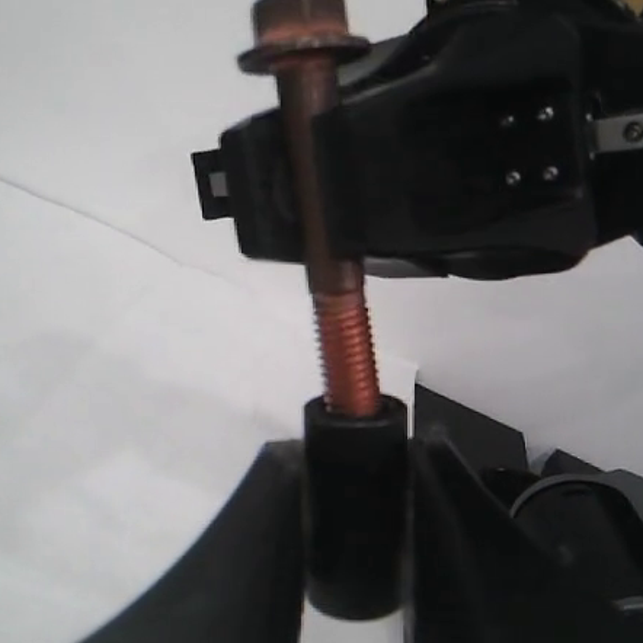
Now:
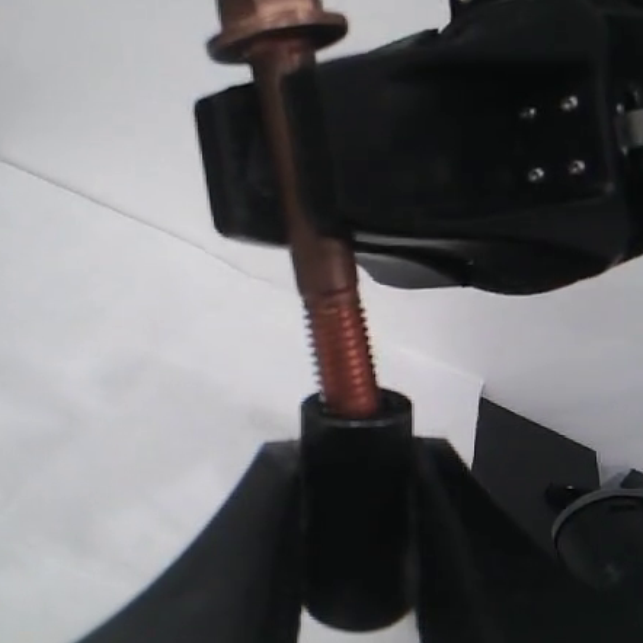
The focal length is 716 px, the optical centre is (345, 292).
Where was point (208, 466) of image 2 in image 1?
[149, 462]
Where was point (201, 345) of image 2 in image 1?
[133, 335]
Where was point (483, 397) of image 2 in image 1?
[417, 383]
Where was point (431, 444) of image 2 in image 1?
on the gripper
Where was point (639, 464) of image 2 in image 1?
[563, 445]
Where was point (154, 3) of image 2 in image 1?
out of view
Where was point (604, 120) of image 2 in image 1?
moved
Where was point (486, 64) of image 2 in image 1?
moved
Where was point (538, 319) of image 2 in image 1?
[472, 306]
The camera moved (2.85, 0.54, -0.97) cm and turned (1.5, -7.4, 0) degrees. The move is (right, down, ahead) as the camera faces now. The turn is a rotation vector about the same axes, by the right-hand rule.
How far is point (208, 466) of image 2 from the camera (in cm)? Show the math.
Match in image 1: (149, 462)
Lens distortion: small
Without the rotation = (149, 462) rotated by (-1.5, 7.4, 0) degrees = (245, 477)
Shift in x = 245 - 208 = 37 px
Pixels from centre = 245 - 345 = -100 px
Depth = (focal length × move right - pixels from centre × move ahead) / shift = (716 × 2.85 - (-100) × (-0.97)) / 37 = (2040.6 - 97) / 37 = 1943.6 / 37 = 52.5 cm
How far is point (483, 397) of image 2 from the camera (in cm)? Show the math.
Match in image 1: (417, 383)
Lens distortion: small
Without the rotation = (417, 383) rotated by (-1.5, 7.4, 0) degrees = (513, 404)
Shift in x = 513 - 483 = 30 px
Pixels from centre = 513 - 345 = 168 px
Depth = (focal length × move right - pixels from centre × move ahead) / shift = (716 × 2.85 - 168 × (-0.97)) / 30 = (2040.6 - (-162.96)) / 30 = 2203.56 / 30 = 73.5 cm
